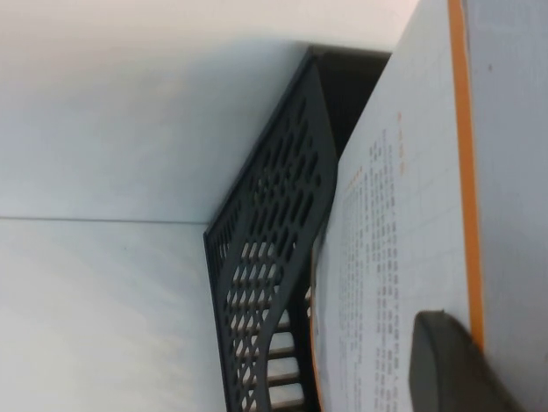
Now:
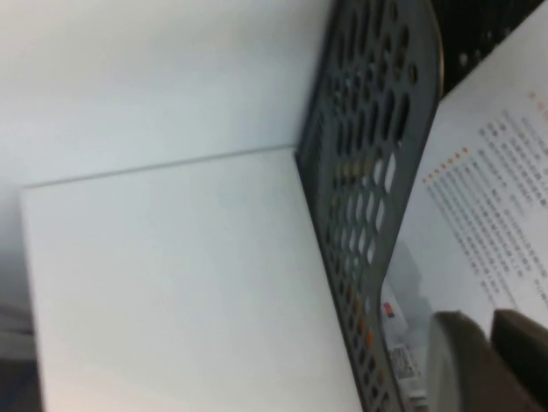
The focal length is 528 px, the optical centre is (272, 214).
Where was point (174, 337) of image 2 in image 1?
[69, 377]
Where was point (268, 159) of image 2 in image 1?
[182, 233]
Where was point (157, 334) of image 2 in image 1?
[52, 371]
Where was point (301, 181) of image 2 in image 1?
[206, 256]
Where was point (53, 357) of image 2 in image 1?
out of view
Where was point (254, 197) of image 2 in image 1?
[164, 262]
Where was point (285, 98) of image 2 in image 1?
[210, 184]
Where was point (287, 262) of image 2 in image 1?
[183, 322]
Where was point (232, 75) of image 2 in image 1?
[176, 157]
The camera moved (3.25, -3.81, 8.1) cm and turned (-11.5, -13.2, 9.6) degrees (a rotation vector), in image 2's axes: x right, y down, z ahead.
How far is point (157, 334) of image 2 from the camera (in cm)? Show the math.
Match in image 1: (52, 371)
Lens distortion: small
With the camera's turn undone = (52, 371) rotated by (11.5, 13.2, -9.6) degrees = (208, 276)
Disparity in y = 276 - 334 = -58 px
Pixels from centre = 276 - 214 = 62 px
Depth = (focal length * move down - pixels from centre * move ahead) / disparity = (528 * (-3.81) - 62 * 8.1) / (-58) = (-2011.68 - 502.2) / (-58) = -2513.88 / (-58) = 43.3 cm
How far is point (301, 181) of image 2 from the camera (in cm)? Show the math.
Match in image 1: (206, 256)
Lens distortion: small
With the camera's turn undone = (206, 256) rotated by (11.5, 13.2, -9.6) degrees = (327, 150)
Disparity in y = 150 - 181 = -31 px
Pixels from centre = 150 - 214 = -64 px
Depth = (focal length * move down - pixels from centre * move ahead) / disparity = (528 * (-3.81) - (-64) * 8.1) / (-31) = (-2011.68 - (-518.4)) / (-31) = -1493.28 / (-31) = 48.2 cm
